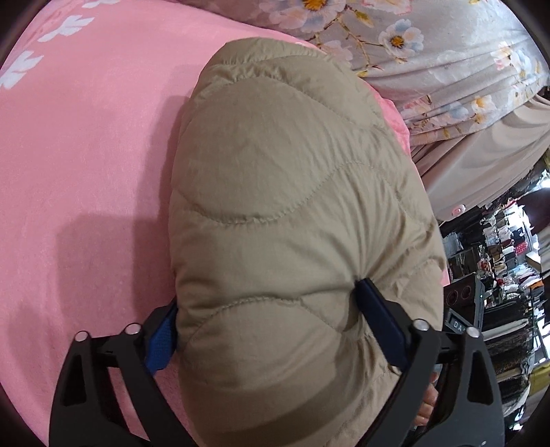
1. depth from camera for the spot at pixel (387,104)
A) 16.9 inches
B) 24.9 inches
B
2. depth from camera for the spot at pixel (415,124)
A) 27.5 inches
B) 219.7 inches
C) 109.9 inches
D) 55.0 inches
A
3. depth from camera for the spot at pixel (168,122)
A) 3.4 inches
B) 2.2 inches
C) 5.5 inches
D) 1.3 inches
C
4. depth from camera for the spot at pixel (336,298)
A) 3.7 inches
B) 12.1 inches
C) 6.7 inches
A
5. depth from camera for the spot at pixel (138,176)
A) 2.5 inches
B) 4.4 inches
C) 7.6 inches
B
